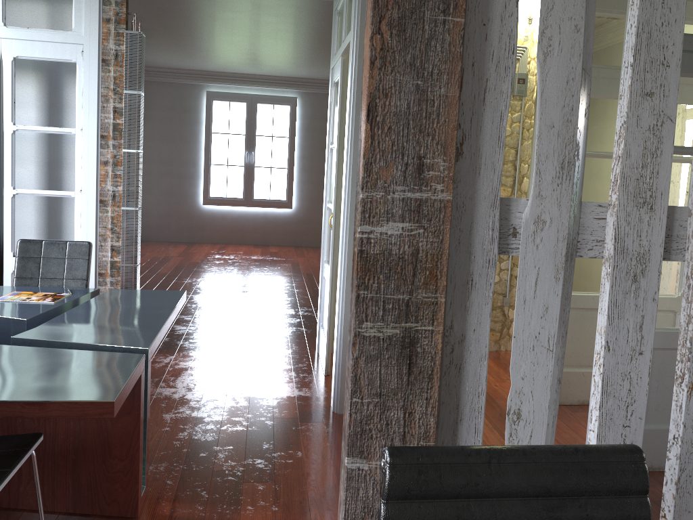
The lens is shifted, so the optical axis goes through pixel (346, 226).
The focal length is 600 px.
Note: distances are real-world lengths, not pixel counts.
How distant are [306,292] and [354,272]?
586cm

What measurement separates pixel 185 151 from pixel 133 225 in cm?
666

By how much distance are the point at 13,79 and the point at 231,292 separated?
3.33 meters

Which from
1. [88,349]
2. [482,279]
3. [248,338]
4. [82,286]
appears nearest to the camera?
[482,279]

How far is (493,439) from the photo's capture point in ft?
10.8

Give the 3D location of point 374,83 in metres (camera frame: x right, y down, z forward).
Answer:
(0.05, -0.26, 1.11)

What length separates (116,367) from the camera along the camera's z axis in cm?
223

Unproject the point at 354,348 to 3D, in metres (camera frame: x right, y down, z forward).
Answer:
(0.02, 0.23, 1.15)

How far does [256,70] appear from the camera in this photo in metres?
9.93

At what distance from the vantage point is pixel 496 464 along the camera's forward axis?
90 centimetres

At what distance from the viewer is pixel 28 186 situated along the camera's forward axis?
14.5ft

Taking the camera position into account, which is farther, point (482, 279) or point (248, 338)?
point (248, 338)

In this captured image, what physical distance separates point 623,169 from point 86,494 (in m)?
2.32

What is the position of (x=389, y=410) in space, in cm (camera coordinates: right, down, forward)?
(8, 36, 117)

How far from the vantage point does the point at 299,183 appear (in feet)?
35.6

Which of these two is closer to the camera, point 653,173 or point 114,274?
point 653,173

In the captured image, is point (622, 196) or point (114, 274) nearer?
point (622, 196)

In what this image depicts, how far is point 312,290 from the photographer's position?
705 cm

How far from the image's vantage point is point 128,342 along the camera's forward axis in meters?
2.53

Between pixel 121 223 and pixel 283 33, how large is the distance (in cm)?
380

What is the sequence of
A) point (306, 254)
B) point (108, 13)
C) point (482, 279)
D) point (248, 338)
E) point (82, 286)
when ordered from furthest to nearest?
1. point (306, 254)
2. point (248, 338)
3. point (108, 13)
4. point (82, 286)
5. point (482, 279)

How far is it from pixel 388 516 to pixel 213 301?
5.56 m

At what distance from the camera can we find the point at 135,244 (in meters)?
4.18
